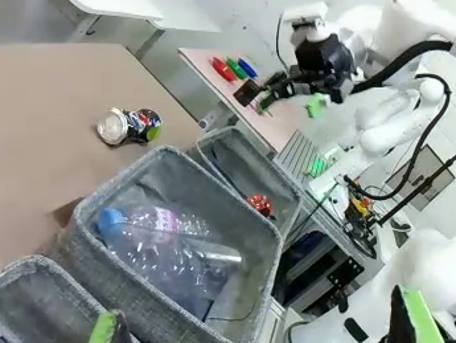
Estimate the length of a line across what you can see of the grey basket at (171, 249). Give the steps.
Actual span ≈ 23.3 cm
Opposite edges: (103, 185), (259, 332)
Span in pixels = sqrt((259 - 103)^2 + (332 - 185)^2) = 214 px
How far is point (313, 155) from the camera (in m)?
2.616
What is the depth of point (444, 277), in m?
0.772
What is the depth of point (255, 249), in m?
0.696
